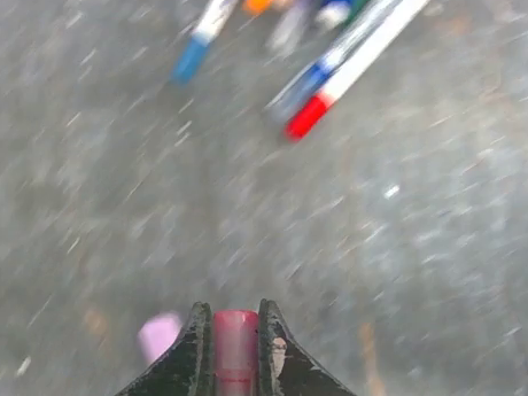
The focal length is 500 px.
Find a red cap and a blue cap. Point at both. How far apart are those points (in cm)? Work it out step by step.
Red cap: at (303, 122), depth ≈ 29.1 cm
Blue cap: at (192, 56), depth ≈ 30.1 cm
Offset in the image plane ≈ 7.9 cm
Depth offset = 30.1 - 29.1 = 1.0 cm
Straight-line distance = √(offset in the image plane² + depth offset²) = √(7.9² + 1.0²) = 8.0 cm
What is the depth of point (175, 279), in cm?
31.0
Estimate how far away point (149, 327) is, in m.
0.295
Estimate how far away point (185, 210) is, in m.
0.308
